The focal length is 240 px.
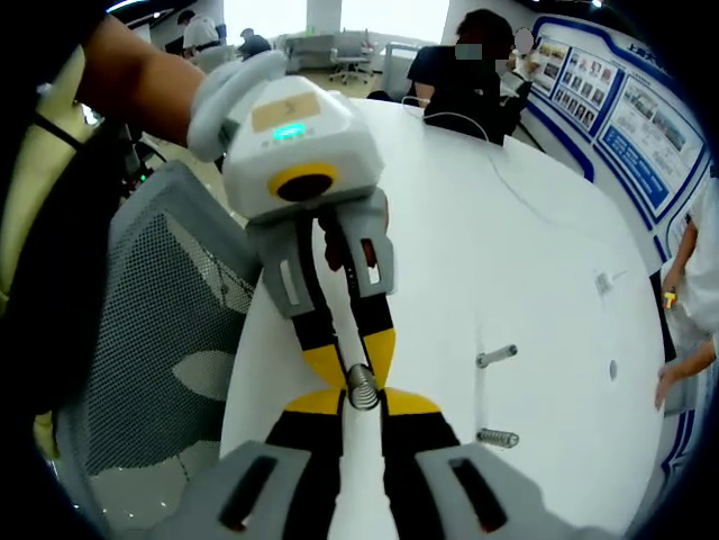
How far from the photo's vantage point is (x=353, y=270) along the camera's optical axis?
0.467 ft

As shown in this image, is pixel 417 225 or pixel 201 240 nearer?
pixel 201 240

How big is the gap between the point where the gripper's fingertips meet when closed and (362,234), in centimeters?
8.8

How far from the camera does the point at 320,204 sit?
131 mm

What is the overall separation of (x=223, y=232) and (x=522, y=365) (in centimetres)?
37.8

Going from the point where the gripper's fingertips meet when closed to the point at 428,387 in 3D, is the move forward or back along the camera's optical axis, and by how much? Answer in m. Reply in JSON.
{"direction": "forward", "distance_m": 0.090}

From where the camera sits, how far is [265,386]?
0.665ft

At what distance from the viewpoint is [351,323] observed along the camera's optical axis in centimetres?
24.2

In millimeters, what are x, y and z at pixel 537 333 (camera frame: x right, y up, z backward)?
(234, -75, -250)

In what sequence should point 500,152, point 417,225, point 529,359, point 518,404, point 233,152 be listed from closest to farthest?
1. point 233,152
2. point 518,404
3. point 529,359
4. point 417,225
5. point 500,152

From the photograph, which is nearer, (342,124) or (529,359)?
(342,124)

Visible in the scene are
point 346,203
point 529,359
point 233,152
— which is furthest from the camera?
point 529,359

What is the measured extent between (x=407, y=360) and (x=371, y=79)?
13.764ft

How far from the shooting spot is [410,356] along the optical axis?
0.230 m

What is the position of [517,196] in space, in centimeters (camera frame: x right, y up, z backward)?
(31.0, 16.4, -38.5)

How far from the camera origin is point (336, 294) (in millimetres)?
256

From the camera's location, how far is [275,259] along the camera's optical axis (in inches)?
5.19

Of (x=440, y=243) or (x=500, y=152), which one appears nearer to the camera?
(x=440, y=243)

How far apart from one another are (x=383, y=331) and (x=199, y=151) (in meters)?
0.139

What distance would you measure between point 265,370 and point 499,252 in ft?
1.112

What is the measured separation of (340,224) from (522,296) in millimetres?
278

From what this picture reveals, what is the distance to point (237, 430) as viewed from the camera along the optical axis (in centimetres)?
17.6

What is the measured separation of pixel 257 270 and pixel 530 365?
0.364m

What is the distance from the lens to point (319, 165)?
77 millimetres

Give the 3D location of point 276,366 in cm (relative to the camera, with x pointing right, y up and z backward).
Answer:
(-8.7, -8.8, -21.4)

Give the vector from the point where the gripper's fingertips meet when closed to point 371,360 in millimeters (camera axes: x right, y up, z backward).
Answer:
(1, 9, -18)

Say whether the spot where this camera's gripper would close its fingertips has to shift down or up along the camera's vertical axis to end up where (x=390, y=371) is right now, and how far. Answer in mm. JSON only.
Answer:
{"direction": "down", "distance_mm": 32}
